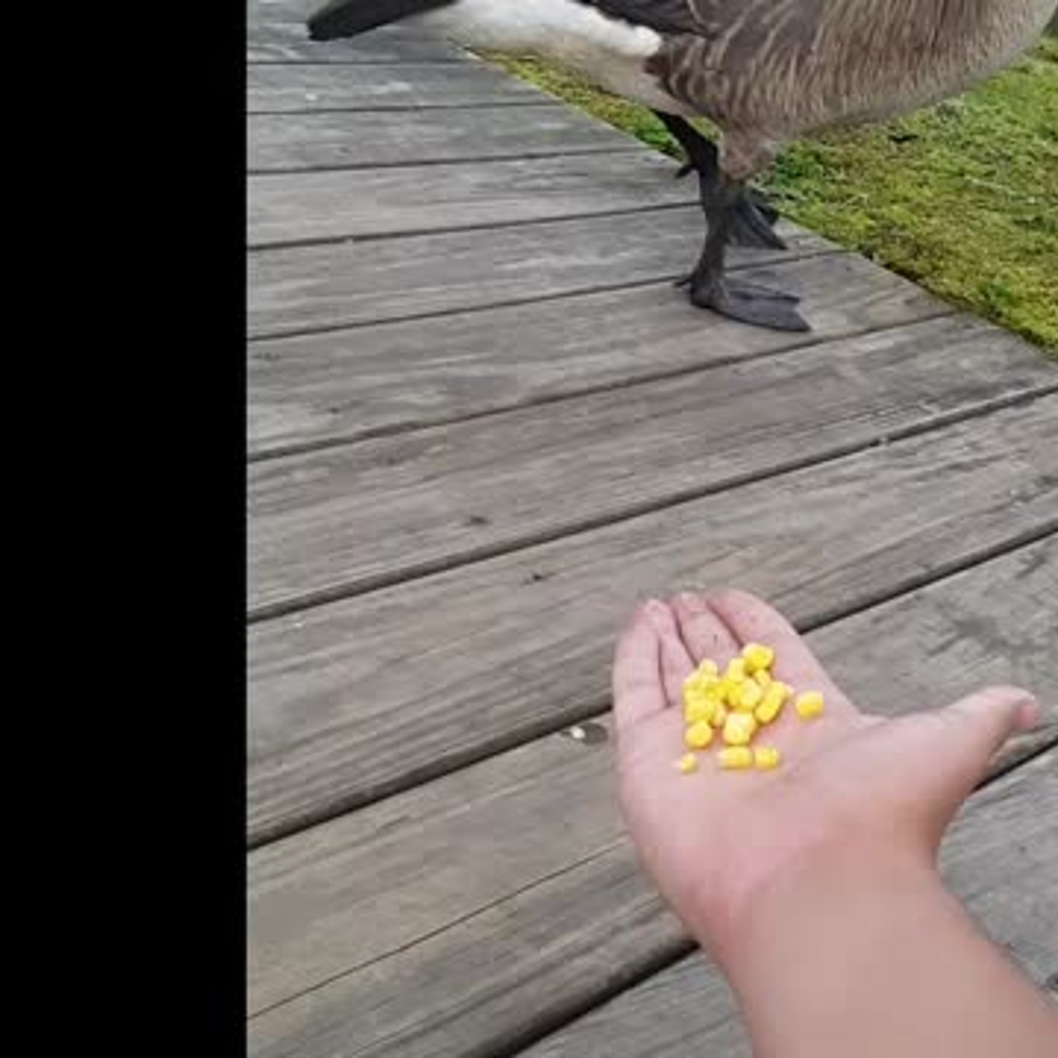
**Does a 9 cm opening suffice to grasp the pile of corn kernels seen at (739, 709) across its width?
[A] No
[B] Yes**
[B] Yes

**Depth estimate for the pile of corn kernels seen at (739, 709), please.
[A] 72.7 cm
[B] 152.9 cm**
[A] 72.7 cm

